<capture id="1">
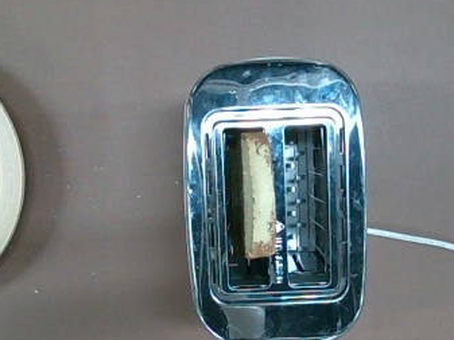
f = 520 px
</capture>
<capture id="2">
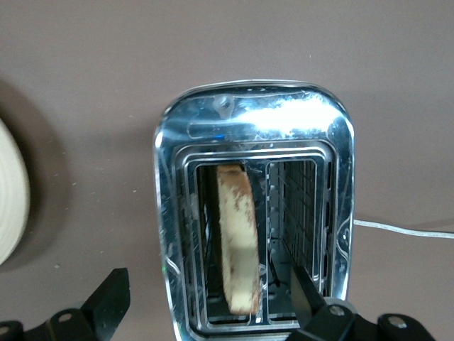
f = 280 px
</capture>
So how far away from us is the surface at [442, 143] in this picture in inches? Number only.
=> 15.1
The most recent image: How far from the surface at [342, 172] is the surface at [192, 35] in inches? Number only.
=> 10.4
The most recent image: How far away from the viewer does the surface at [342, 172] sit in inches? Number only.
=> 8.0
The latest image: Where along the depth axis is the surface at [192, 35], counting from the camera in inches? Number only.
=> 13.8
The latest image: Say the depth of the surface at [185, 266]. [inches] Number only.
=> 8.6
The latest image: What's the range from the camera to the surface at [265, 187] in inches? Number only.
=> 8.2
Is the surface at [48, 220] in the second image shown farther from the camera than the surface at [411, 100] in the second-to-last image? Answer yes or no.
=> No.
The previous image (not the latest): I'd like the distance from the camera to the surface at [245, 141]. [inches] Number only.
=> 17.7
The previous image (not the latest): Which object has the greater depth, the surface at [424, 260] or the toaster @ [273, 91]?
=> surface at [424, 260]
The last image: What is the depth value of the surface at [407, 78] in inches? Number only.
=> 14.4
